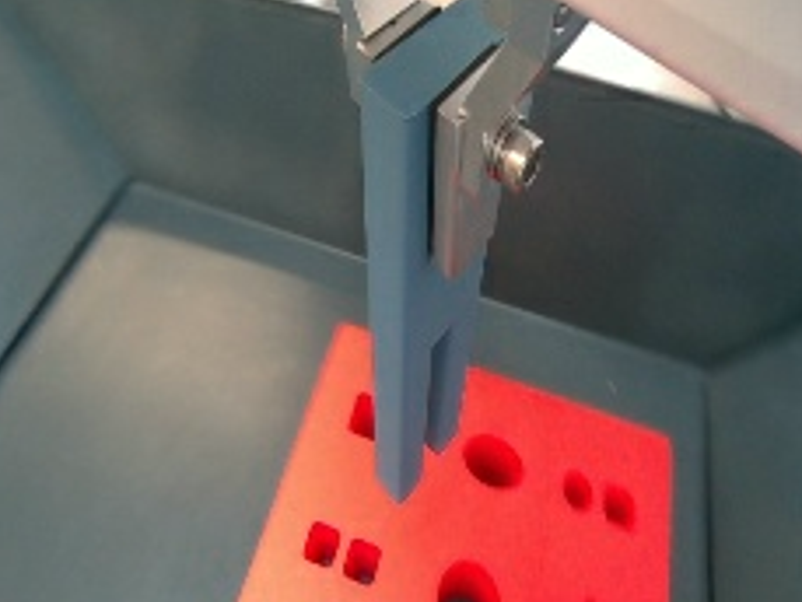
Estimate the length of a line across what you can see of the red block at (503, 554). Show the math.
Actual span ≈ 23.8 cm
Opposite edges: (256, 551), (666, 556)
Apparent span = √((666 - 256)² + (556 - 551)²) = 410 px
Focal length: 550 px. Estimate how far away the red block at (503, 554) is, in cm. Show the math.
Depth = focal length · actual span / apparent span = 550 · 23.8 / 410 = 31.9 cm
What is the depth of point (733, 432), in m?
0.390
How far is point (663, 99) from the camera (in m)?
0.356
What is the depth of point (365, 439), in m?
0.384
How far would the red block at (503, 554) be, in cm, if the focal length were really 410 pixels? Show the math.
Depth = focal length · actual span / apparent span = 410 · 23.8 / 410 = 23.8 cm
